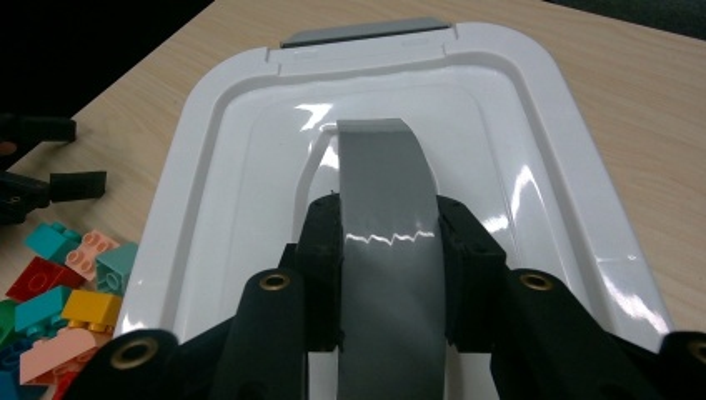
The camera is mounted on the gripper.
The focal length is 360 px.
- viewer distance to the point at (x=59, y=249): 26.5 cm
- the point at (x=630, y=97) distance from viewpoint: 30.0 cm
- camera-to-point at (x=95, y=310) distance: 23.5 cm
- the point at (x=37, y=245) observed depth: 26.8 cm
